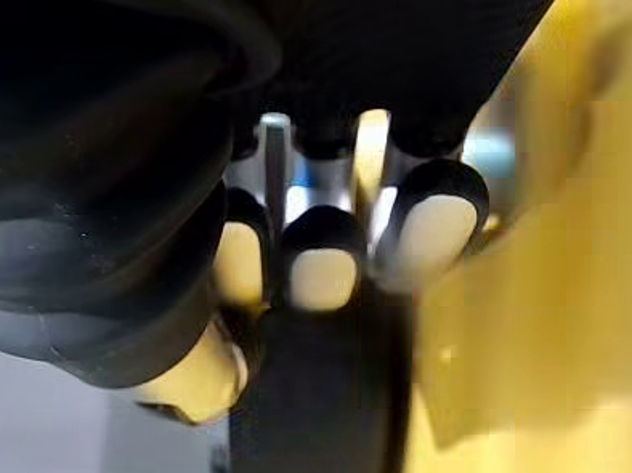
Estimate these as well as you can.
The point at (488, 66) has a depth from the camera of 0.089 m.
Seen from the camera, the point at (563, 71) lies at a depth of 0.126 m.
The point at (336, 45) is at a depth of 0.076 m.
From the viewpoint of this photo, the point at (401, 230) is 0.114 m away.
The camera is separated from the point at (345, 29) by 0.073 m.
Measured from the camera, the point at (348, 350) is 0.151 m away.
